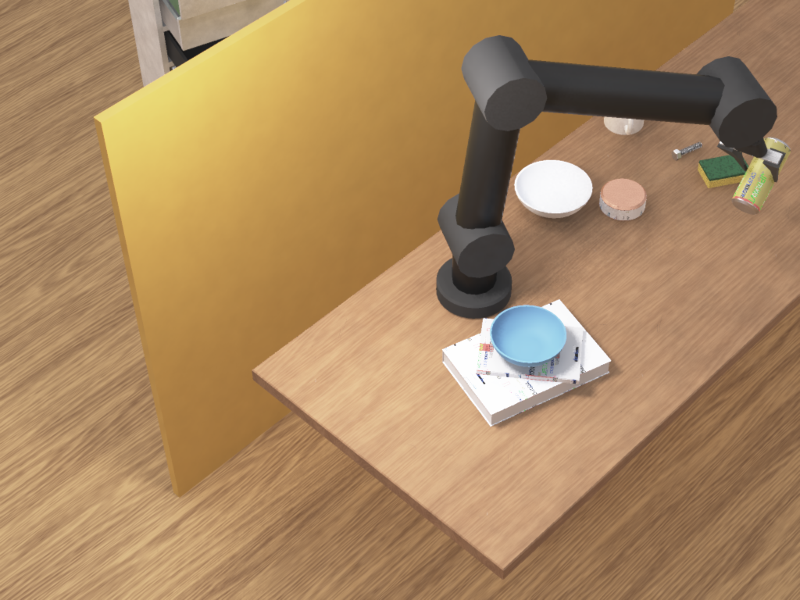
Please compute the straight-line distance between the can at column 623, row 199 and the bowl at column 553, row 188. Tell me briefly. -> Approximately 0.14m.
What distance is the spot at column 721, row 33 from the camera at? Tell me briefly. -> The camera is 3.13m from the spot at column 721, row 33.
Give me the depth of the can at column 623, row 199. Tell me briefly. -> Maybe 2.75m.
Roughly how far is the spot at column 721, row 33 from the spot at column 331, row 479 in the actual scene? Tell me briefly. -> Estimated: 1.25m.
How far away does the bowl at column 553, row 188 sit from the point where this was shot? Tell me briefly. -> That's 2.81m.
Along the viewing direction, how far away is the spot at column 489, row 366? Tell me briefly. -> About 2.47m from the camera.
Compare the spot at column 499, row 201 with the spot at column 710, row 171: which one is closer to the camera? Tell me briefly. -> Closer: the spot at column 499, row 201
